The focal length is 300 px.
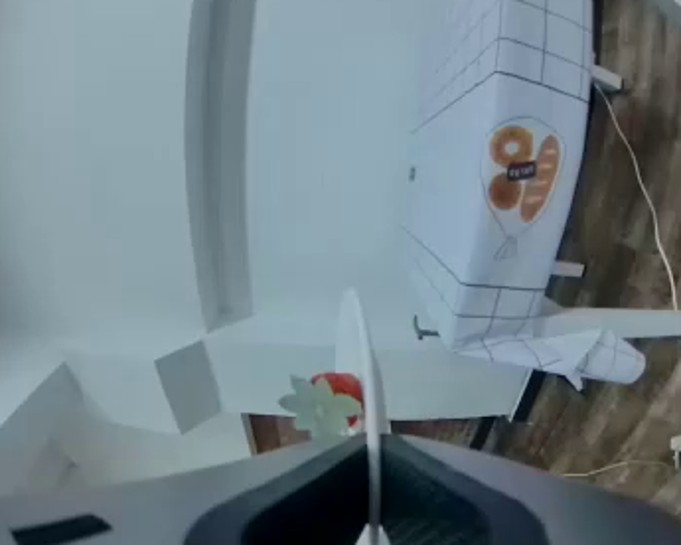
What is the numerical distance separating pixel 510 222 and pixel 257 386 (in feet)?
3.383

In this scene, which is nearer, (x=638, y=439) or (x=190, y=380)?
(x=638, y=439)

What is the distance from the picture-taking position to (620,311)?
1.440ft

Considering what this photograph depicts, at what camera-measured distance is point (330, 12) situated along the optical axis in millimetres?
712

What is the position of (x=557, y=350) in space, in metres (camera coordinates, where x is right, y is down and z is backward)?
(0.321, 0.116, -0.367)

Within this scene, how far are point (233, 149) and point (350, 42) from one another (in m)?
0.469

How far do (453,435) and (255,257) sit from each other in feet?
4.364

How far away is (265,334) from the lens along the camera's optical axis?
1.044 metres

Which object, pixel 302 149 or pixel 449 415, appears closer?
pixel 302 149

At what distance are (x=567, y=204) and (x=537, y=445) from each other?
1.175 metres

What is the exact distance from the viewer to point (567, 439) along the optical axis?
82.4cm

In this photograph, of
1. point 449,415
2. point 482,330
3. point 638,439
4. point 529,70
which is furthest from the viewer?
point 449,415

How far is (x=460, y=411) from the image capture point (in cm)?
111.2

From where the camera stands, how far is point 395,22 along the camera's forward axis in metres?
0.712

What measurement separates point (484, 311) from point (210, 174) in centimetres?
89.3

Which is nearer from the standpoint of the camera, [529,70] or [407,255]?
[529,70]

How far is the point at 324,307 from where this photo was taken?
108.4 centimetres

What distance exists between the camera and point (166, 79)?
0.718 m

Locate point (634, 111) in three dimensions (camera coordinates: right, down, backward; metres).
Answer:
(0.888, -0.516, -0.599)

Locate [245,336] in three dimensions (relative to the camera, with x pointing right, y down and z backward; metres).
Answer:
(-0.336, 0.223, -1.028)

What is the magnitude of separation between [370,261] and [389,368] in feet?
1.272

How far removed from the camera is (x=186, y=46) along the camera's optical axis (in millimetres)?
680

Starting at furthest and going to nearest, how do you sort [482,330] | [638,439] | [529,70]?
[638,439]
[482,330]
[529,70]
